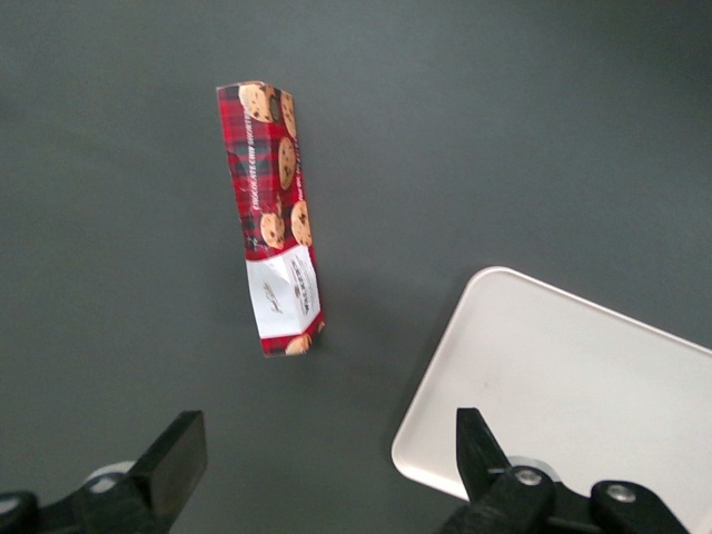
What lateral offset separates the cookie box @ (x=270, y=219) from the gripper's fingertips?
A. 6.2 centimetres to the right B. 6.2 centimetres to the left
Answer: B
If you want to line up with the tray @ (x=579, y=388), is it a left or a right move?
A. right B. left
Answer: A
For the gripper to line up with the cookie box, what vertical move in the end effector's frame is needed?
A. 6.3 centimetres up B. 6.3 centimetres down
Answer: A
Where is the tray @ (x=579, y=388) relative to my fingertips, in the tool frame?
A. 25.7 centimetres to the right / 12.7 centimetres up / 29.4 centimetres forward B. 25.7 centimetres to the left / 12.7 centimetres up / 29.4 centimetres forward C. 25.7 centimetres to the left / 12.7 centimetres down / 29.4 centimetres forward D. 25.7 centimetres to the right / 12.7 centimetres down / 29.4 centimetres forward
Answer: D
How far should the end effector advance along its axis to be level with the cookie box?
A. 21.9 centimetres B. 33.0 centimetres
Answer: A
